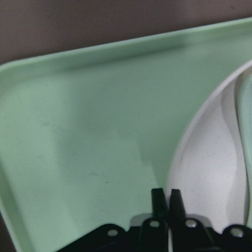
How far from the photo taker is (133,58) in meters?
0.183

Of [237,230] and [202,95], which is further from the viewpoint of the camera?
[202,95]

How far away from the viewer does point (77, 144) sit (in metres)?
0.182

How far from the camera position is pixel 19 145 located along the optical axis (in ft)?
0.564

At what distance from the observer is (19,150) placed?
0.566 ft

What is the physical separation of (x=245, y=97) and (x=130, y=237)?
12.8 centimetres

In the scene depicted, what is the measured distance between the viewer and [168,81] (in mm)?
192

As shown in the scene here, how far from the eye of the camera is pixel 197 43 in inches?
7.61

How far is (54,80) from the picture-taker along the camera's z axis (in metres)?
0.171

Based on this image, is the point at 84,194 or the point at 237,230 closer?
the point at 237,230

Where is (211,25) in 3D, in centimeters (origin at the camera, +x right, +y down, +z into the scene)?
(6.8, -8.0, 19.1)

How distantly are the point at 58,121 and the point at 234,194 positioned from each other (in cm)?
15.0

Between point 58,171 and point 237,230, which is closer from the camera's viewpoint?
point 237,230

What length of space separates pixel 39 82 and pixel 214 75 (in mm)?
137

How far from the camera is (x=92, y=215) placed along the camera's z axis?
191 millimetres

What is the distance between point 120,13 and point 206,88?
9.0 cm

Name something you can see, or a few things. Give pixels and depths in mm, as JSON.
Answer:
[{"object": "plate", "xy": [209, 174], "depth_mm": 188}]

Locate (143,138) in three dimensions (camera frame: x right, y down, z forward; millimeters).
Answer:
(13, 10, 193)
